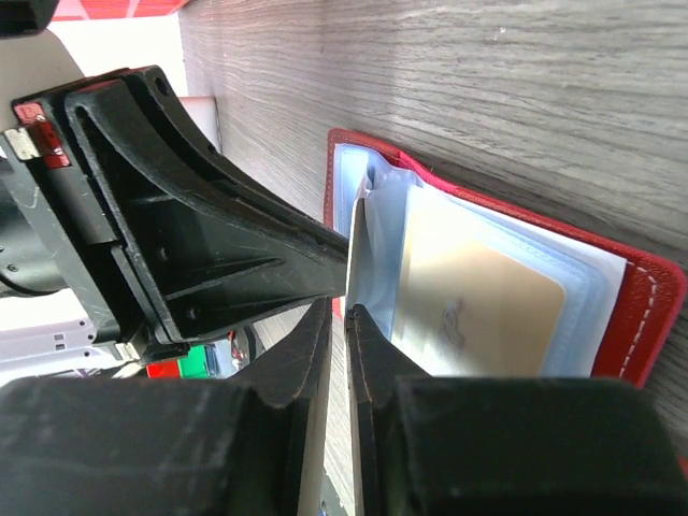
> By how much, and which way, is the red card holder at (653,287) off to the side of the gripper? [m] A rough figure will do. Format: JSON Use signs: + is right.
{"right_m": 0.07}
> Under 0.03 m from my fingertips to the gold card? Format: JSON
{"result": false}
